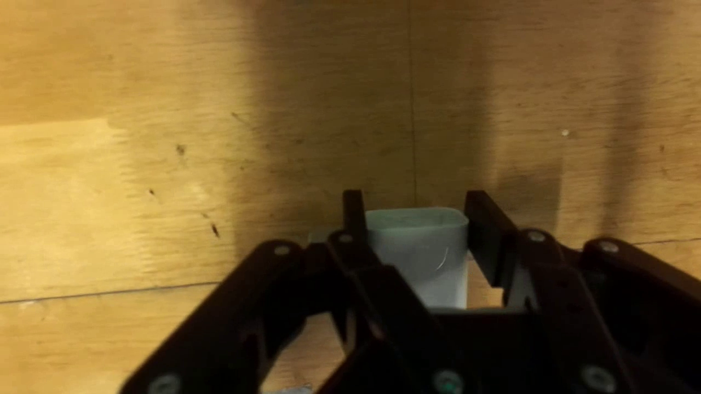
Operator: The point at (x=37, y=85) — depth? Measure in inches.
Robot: About 6.3 in
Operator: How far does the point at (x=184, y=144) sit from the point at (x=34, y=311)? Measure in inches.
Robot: About 4.1 in
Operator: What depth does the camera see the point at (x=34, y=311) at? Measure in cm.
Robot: About 18.2 cm
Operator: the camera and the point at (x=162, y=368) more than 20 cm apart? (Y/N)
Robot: N
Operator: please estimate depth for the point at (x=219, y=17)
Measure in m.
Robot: About 0.158 m
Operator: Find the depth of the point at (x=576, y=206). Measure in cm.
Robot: About 18.4 cm
